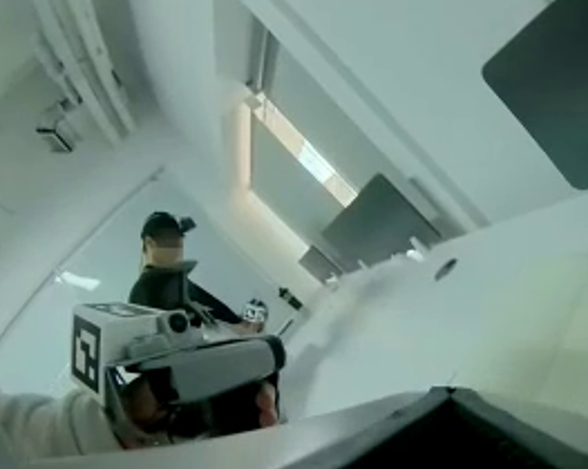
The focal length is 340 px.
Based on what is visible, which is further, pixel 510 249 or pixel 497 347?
pixel 510 249

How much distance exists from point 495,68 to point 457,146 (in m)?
0.325

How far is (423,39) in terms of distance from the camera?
1.788 feet

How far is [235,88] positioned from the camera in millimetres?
1608

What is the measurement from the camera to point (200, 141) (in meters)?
2.483

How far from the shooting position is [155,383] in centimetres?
26.0

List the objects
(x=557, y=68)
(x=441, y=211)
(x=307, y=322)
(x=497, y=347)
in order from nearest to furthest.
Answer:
(x=557, y=68) → (x=497, y=347) → (x=441, y=211) → (x=307, y=322)

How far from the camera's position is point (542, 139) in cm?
36.2

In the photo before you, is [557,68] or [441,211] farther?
[441,211]

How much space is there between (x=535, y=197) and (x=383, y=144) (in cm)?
40.5

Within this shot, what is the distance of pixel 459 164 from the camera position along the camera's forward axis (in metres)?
0.692

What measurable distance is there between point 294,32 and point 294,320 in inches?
74.15

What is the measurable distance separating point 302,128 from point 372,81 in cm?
84.5

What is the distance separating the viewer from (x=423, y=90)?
0.631 meters

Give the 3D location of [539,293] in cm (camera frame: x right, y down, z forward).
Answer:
(29.6, 8.0, 33.7)

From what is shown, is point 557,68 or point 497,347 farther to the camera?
point 497,347

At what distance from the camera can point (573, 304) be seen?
0.886 ft

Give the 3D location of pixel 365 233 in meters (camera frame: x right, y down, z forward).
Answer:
(0.235, -0.003, 1.137)

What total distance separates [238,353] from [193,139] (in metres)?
2.636

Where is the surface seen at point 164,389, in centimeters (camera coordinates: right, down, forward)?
(-10.2, 11.2, 25.8)

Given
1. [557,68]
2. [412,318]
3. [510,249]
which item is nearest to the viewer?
[557,68]

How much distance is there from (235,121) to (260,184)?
29.87 inches

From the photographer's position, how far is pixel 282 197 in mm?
2425
